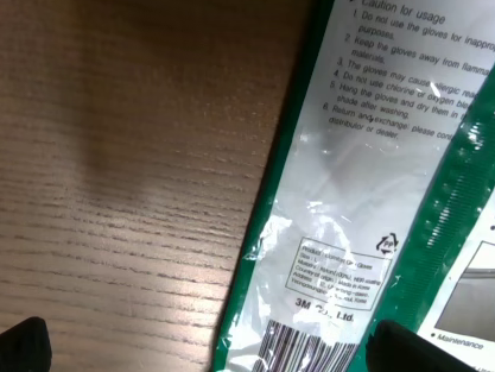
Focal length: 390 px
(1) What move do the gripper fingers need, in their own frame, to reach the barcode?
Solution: 3.9 centimeters right, then 5.2 centimeters down, then 3.8 centimeters forward
